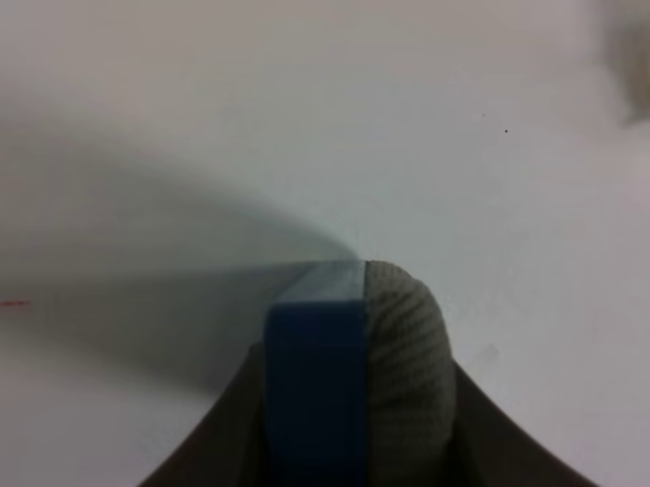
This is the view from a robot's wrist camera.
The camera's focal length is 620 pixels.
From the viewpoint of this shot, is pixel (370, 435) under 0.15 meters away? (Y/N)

Y

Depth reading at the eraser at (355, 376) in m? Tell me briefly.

0.082 meters, roughly.

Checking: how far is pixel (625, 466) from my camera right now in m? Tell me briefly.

Approximately 0.242 meters.

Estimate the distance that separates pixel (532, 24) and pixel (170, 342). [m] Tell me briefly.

Best guess: 0.154 meters.

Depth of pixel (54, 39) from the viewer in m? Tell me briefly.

Looks like 0.148 meters.

